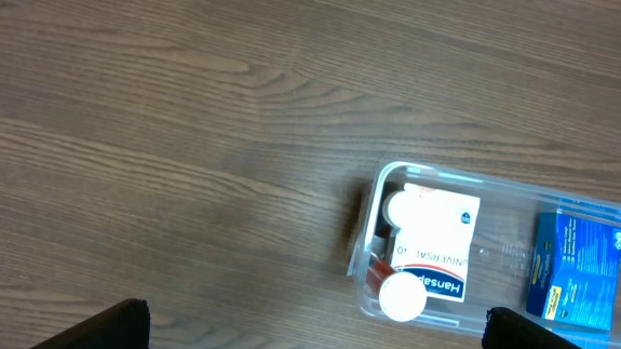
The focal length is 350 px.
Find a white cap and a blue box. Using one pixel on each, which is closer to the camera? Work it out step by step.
White cap: at (402, 291), depth ≈ 24.4 cm
Blue box: at (579, 246), depth ≈ 36.5 cm
Depths: 24.4 < 36.5
Closer: white cap
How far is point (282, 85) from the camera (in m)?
0.386
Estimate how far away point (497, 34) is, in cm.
40.8
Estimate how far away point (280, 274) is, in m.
0.377
